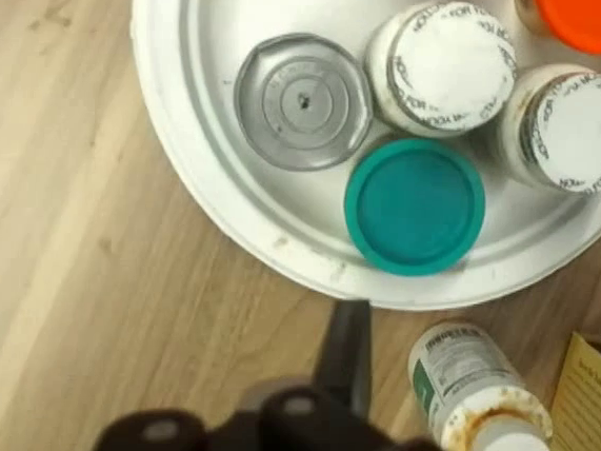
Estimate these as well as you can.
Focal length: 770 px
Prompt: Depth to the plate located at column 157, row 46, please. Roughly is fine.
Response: That's 12 inches.

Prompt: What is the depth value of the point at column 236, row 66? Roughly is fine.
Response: Roughly 12 inches.

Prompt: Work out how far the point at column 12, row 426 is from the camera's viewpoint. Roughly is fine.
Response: Roughly 13 inches from the viewpoint.

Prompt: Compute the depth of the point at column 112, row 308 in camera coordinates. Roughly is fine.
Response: Its depth is about 13 inches.

